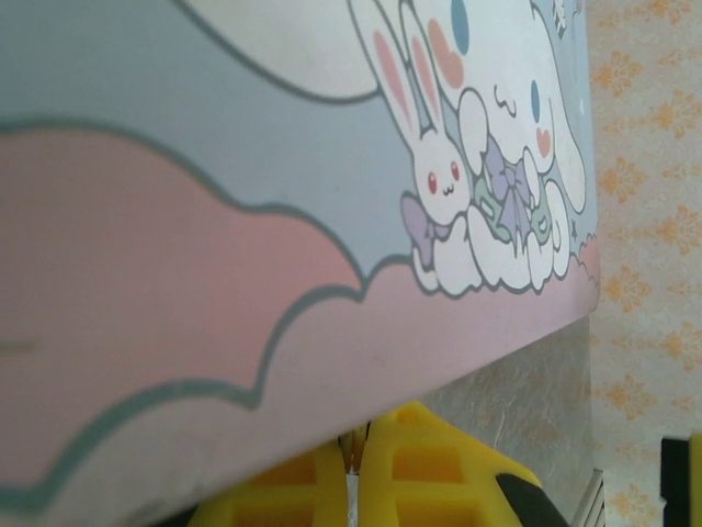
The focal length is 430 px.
Give the depth of pixel (615, 222) relative to the camera.
a. 55.9 cm
b. 119.2 cm

a

Check whether the distance from the camera to pixel (536, 376) exceeds 20 cm.
a. Yes
b. No

a

I want to know how far pixel (432, 480) is from the camera.
a. 10.6 cm
b. 7.1 cm

b

